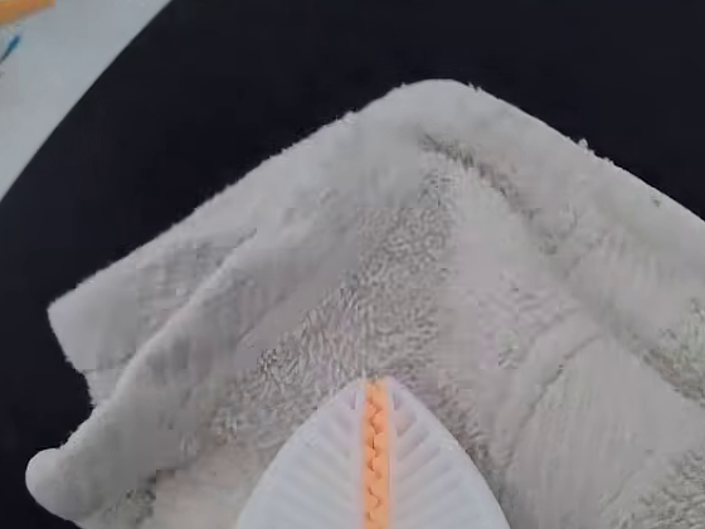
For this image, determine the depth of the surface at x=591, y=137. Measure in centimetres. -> 16.4
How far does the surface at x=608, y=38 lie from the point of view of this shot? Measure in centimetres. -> 17.9
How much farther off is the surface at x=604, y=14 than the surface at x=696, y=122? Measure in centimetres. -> 3.6
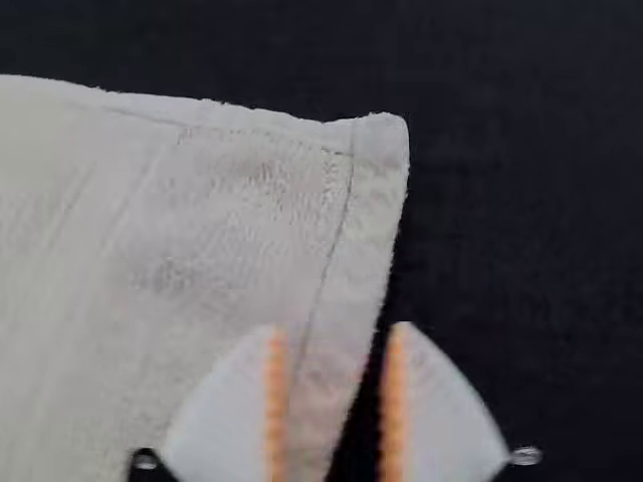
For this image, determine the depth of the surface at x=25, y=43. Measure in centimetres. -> 21.4
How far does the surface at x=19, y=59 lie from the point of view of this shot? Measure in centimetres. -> 20.7
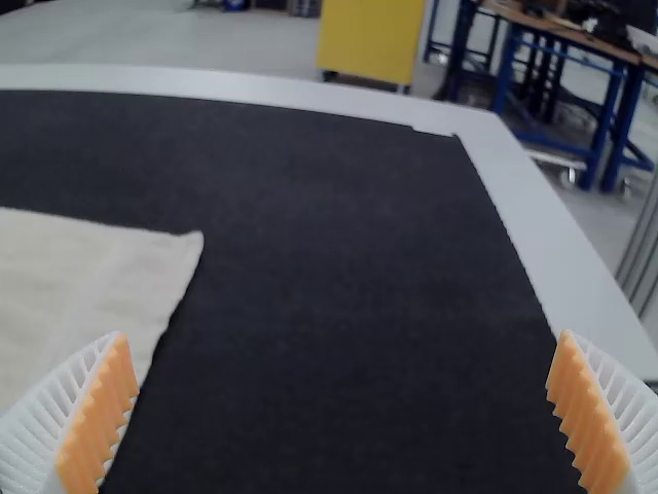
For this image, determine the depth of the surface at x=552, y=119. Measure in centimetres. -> 402.3
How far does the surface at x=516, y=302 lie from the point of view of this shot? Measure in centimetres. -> 49.5
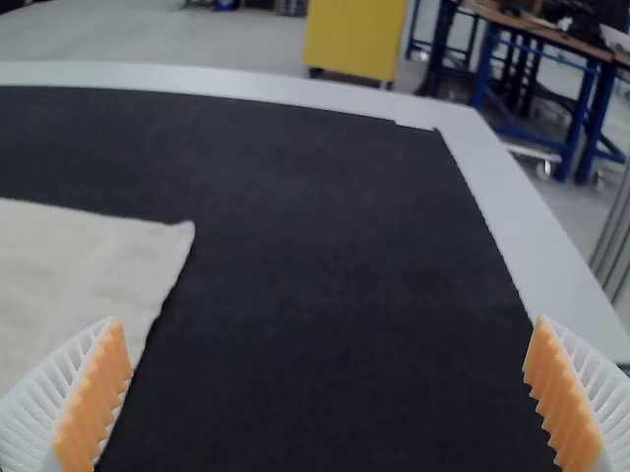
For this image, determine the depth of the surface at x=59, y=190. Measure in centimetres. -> 52.7
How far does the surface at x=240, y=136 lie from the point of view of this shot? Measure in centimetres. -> 72.8
